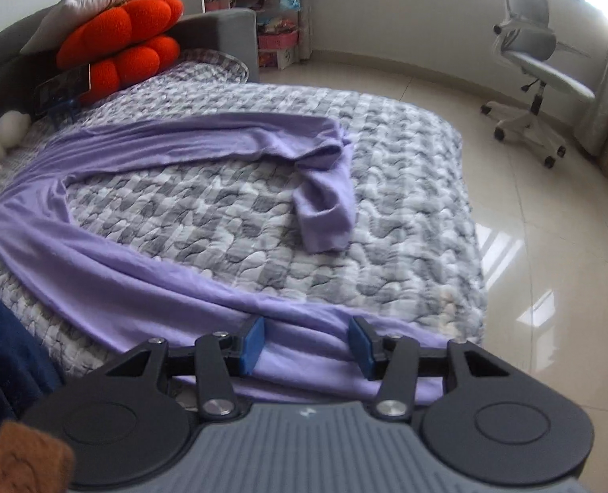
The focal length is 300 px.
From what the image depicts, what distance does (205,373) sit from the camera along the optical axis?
2.72 inches

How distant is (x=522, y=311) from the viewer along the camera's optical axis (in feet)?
1.91

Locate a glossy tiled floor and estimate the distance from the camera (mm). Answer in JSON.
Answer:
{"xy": [542, 266], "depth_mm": 670}

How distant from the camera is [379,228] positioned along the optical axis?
21.3cm

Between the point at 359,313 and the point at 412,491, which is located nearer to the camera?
the point at 412,491

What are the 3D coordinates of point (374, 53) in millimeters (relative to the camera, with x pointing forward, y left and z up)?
(1707, -490, 1354)

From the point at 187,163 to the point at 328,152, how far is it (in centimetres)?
14.6

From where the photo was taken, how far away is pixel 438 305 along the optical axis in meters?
0.17

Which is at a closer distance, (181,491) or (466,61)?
(181,491)

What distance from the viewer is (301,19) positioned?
159.5cm

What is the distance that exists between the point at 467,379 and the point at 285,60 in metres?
2.15

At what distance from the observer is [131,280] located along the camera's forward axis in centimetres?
17.4

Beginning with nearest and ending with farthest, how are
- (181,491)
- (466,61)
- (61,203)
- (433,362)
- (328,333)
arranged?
(181,491) → (433,362) → (328,333) → (61,203) → (466,61)

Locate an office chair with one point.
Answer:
(542, 66)

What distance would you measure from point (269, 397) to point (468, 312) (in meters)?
0.14

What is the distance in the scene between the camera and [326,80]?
5.190 ft

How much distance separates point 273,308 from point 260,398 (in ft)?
0.16

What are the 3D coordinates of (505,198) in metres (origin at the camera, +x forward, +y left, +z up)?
(0.868, -0.713, 0.173)

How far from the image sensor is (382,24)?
152.4 cm
